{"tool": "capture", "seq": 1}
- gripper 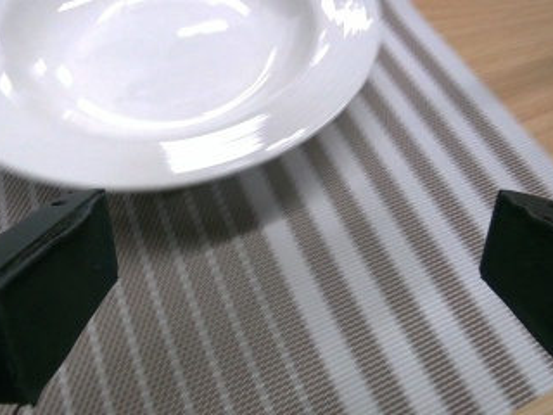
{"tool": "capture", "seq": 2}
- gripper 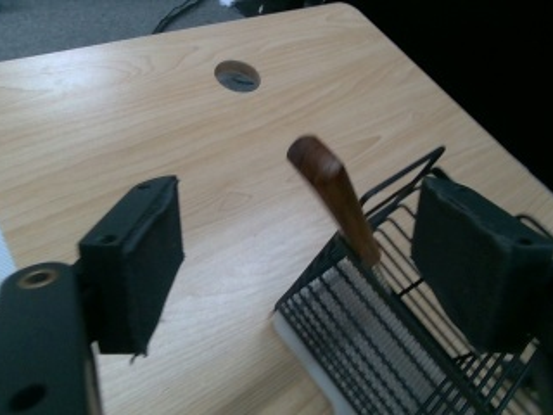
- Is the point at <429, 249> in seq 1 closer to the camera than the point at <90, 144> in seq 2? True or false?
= true
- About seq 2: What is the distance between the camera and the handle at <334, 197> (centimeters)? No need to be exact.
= 11
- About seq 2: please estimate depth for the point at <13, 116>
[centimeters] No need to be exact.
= 30
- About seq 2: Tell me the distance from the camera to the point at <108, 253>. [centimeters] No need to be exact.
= 7
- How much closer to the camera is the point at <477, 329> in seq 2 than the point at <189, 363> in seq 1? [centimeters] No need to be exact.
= 6
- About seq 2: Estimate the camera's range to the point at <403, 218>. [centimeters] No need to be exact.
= 35
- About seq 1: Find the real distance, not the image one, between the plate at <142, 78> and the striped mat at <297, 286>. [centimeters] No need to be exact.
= 13
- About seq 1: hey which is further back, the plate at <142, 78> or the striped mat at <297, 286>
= plate
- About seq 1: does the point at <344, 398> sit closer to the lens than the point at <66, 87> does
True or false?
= true
